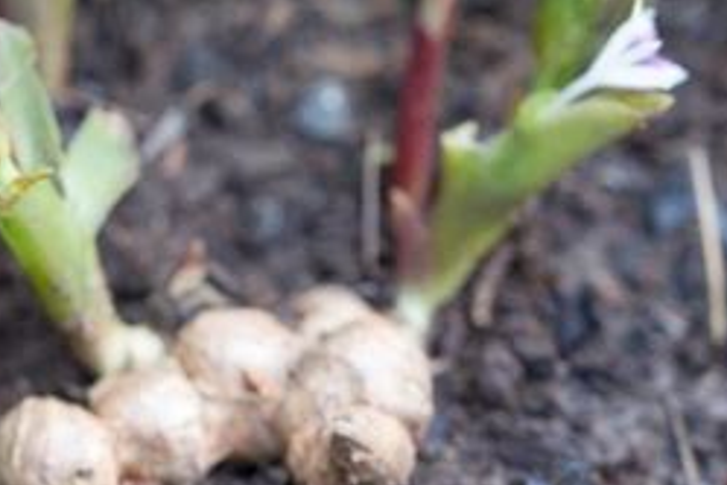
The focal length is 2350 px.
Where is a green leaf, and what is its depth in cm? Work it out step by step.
Position in the image: (515, 173)
Edges: (410, 290), (667, 94)
Size in pixels = √((667 − 410)² + (290 − 94)²) = 323 px
Real size ≈ 5.4 cm
Depth = focal length × real size ÷ size in pixels = 2350 × 5.4 ÷ 323 = 39.3 cm
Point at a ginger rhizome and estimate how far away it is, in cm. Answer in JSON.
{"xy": [229, 416], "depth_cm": 38.4}
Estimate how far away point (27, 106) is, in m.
0.38
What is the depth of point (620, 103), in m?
0.37
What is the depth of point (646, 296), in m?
0.43
